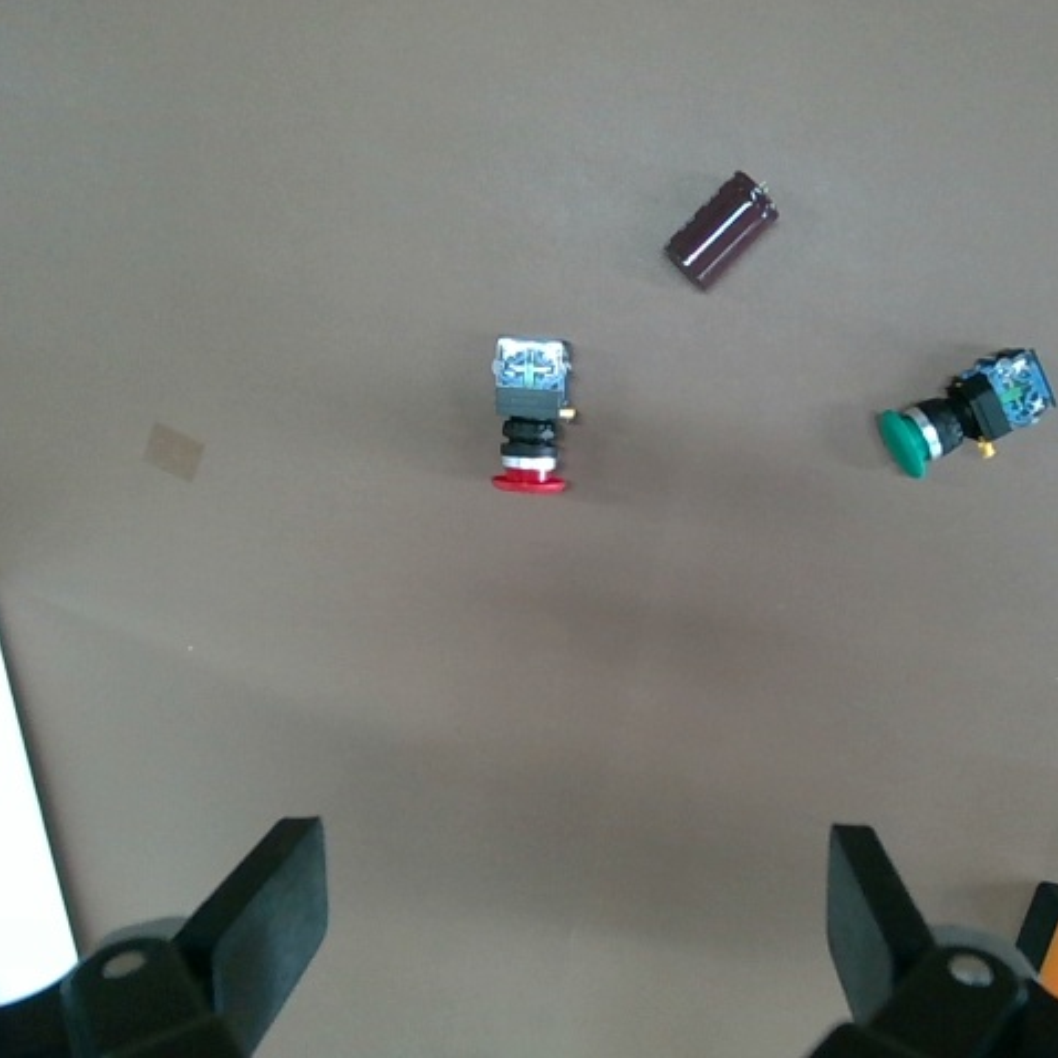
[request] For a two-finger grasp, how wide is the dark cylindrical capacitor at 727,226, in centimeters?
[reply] 2.7 centimeters
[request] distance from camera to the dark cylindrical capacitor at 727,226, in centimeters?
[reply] 40.8 centimeters from the camera.
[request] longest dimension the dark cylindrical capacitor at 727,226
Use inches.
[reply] close to 2.1 inches
